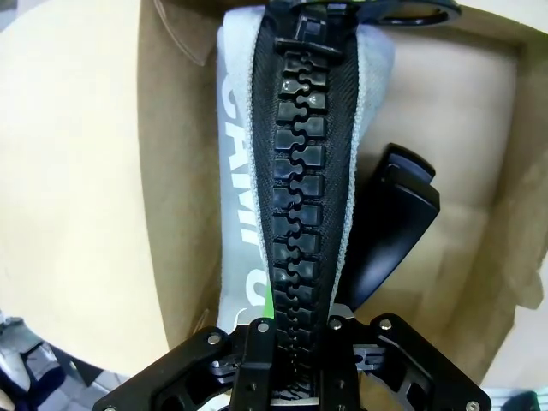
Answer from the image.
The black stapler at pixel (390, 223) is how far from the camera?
5.5 in
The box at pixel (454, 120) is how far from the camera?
6.1 in
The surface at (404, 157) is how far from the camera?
6.4 in
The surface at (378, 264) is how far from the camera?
5.9 in
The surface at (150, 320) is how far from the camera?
6.5 in
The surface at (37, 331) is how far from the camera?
7.6 in
